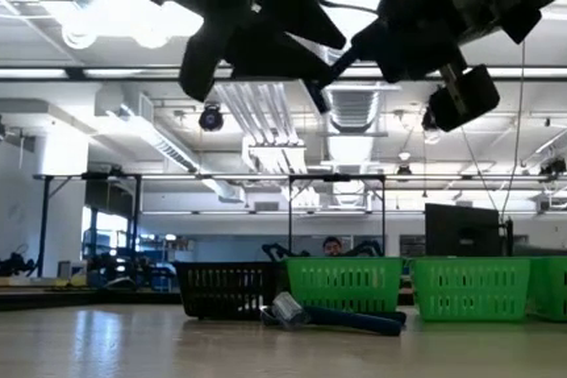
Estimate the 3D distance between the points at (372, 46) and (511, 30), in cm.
19.6
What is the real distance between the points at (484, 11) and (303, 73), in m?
0.179
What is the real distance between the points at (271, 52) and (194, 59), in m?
0.072
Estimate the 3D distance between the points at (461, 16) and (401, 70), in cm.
8.3
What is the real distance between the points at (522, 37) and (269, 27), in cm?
27.8
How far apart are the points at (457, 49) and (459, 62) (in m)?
0.011
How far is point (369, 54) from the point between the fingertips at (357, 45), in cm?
1.2
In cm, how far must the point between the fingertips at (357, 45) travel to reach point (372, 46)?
1.3
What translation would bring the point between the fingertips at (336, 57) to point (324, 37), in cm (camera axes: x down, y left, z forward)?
-2.1, 1.0, 1.0
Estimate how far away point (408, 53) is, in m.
0.372
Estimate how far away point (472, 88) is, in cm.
38.1
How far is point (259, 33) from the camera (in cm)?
30.6
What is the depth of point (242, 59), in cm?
31.2
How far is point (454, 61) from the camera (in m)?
0.375
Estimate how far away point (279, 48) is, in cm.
32.2
